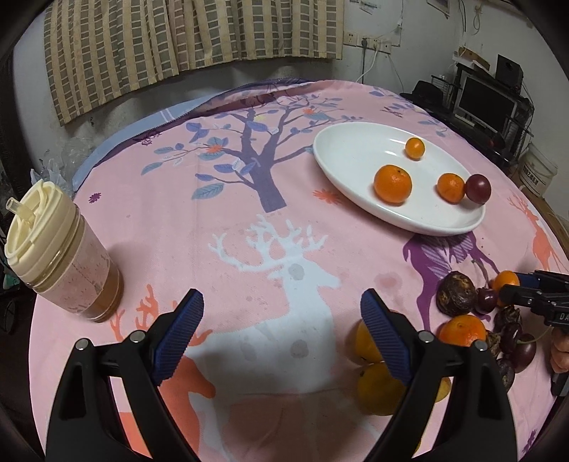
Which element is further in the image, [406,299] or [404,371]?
[406,299]

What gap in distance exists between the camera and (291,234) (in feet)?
0.682

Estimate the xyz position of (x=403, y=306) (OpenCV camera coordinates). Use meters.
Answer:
(0.102, 0.061, 0.157)

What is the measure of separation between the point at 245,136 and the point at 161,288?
28.7 cm

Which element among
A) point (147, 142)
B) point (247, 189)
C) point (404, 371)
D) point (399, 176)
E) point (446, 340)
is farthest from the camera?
point (147, 142)

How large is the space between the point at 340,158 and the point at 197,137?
10.19 inches

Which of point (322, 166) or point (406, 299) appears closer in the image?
point (406, 299)

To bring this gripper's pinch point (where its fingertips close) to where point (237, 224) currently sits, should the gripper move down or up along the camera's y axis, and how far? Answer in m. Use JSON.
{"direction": "up", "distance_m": 0.044}

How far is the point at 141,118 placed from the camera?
31.64 inches

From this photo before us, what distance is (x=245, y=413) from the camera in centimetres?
10.8

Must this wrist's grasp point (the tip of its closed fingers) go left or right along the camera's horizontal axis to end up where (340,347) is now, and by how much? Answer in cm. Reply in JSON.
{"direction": "right", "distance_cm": 4.3}

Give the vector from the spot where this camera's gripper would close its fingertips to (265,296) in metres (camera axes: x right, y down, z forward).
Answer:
(-0.013, 0.015, 0.038)

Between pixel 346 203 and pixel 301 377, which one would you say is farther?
pixel 346 203

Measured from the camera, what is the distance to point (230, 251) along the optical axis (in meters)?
0.197

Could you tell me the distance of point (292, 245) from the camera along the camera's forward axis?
0.201 meters

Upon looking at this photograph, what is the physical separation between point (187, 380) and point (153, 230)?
0.161 meters

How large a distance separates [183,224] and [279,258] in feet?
0.365

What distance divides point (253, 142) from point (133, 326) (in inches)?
12.18

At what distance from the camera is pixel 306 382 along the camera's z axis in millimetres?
124

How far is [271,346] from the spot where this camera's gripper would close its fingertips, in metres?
0.048

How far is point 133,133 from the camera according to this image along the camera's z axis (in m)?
0.358

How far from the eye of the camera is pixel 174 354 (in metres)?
0.073

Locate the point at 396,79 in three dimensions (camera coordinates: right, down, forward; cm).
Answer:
(71.8, -97.1, 97.2)

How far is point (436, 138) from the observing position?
37.2 cm

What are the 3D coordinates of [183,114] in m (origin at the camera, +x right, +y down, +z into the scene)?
(-0.207, -0.254, 0.379)

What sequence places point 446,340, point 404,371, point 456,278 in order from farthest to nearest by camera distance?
1. point 456,278
2. point 446,340
3. point 404,371

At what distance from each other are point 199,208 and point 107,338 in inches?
6.76
